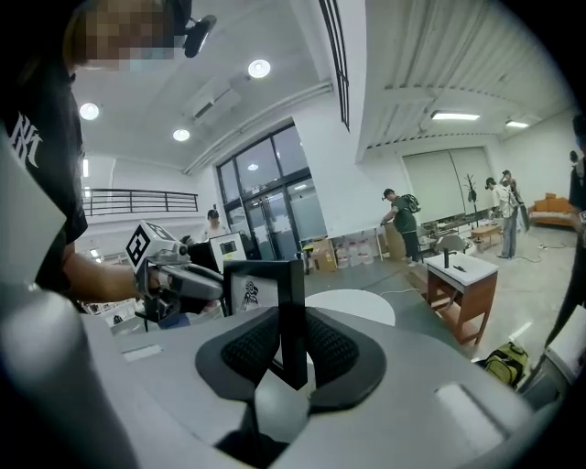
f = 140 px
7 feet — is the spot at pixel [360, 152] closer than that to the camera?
Nope

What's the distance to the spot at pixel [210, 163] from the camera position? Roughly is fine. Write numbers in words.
Sixteen feet

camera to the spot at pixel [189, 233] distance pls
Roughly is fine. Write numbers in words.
Fifteen feet

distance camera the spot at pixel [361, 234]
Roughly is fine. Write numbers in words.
Ten feet

